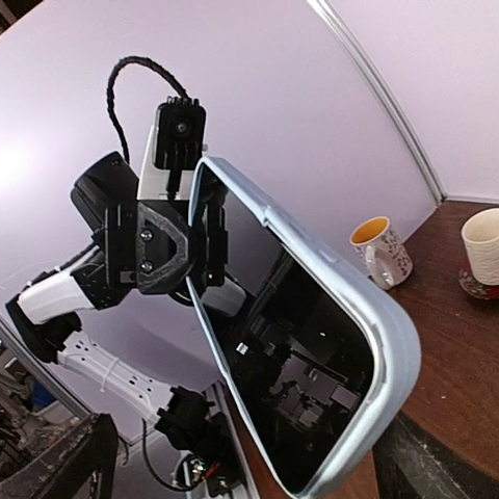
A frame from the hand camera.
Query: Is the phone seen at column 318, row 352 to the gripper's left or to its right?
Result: right
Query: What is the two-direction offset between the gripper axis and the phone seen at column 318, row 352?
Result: 19 mm to the right; 26 mm up
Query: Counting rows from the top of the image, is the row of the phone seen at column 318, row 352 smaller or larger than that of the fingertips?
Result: smaller
